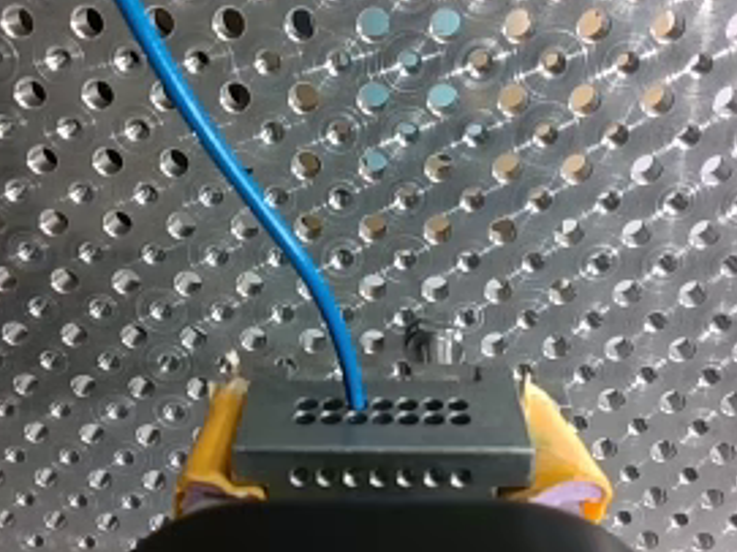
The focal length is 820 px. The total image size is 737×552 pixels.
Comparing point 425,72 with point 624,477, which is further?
point 624,477

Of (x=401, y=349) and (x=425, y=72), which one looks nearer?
(x=425, y=72)

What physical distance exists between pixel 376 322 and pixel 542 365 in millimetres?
58

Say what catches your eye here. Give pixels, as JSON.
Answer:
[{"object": "grey connector", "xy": [382, 436]}]

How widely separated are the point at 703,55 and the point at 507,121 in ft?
0.184

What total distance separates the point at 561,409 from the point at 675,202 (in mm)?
78

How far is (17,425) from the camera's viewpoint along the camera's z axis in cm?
29.3

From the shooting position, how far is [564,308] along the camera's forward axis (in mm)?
263

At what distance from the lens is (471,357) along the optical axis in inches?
10.76

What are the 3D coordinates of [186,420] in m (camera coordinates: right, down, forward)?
(-0.064, 0.051, 0.289)

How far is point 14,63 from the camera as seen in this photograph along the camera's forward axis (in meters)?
0.240

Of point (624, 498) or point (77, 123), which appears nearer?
point (77, 123)

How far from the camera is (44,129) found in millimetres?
247

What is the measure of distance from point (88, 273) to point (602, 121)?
0.167 m

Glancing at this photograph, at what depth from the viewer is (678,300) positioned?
0.260m

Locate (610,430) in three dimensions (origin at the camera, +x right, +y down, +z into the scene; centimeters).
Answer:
(8.3, 5.3, 28.1)

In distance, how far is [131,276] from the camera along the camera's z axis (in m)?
0.270

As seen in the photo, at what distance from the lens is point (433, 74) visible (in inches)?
9.25
